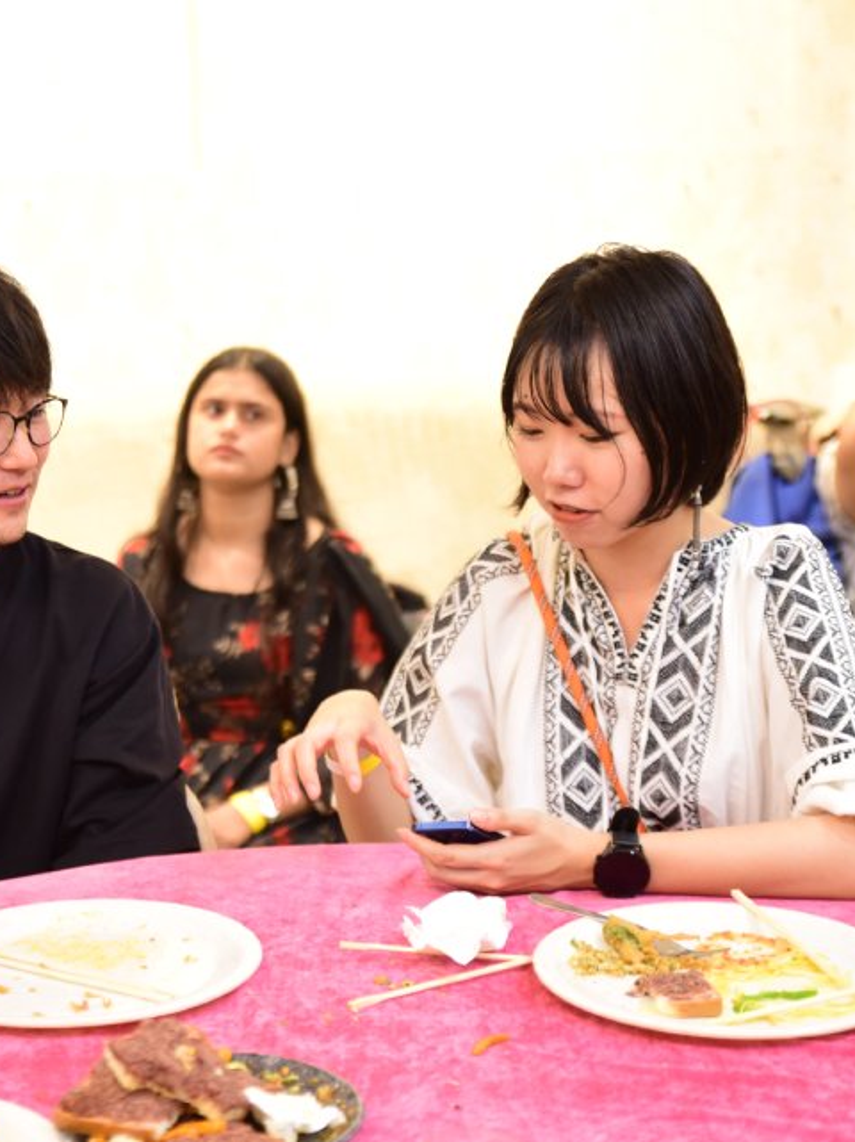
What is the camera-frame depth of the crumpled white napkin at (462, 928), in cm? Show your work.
Opposite edges: (401, 926), (511, 926)
Real span parallel to the image plane: about 9.7 cm
Span in pixels = 511 - 401 = 110 px
Focal length: about 1620 px
Depth = focal length * real span / span in pixels = 1620 * 9.7 / 110 = 142.9 cm
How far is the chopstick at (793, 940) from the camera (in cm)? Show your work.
Opposite edges: (732, 891), (844, 985)
Real span parallel to the image plane: about 13.0 cm
Span in pixels = sqrt((844 - 732)^2 + (985 - 891)^2) = 146 px
Depth = focal length * real span / span in pixels = 1620 * 13.0 / 146 = 144.2 cm
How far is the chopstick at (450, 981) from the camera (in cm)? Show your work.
Opposite edges: (347, 1006), (530, 958)
Real span parallel to the image plane: about 15.9 cm
Span in pixels = sqrt((530 - 347)^2 + (1006 - 958)^2) = 189 px
Depth = focal length * real span / span in pixels = 1620 * 15.9 / 189 = 136.3 cm
